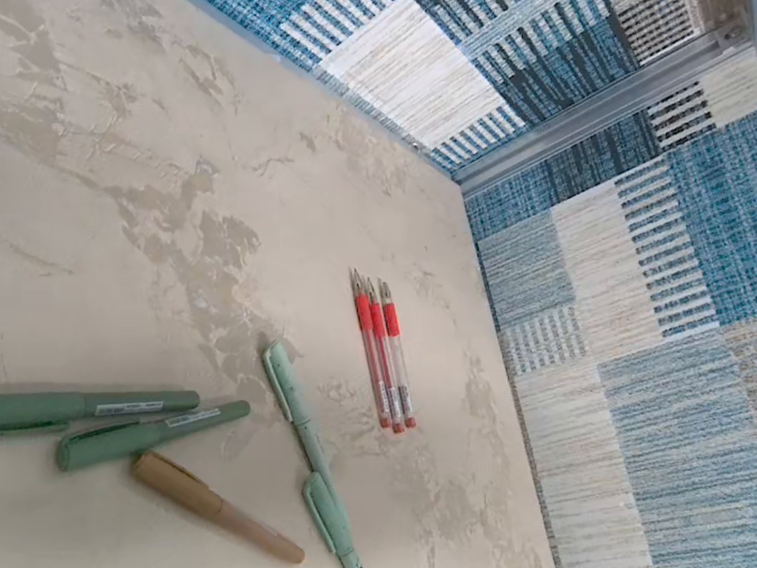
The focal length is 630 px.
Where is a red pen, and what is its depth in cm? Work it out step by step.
Position in the image: (362, 303)
Endpoints: (357, 274), (387, 427)
Span in the image = √((387 − 357)² + (427 − 274)²) = 156 px
True span ≈ 13.7 cm
Depth = focal length × true span / span in the image = 630 × 13.7 / 156 = 55.3 cm
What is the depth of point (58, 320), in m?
0.328
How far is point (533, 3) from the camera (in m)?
0.650
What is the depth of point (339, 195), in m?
0.607
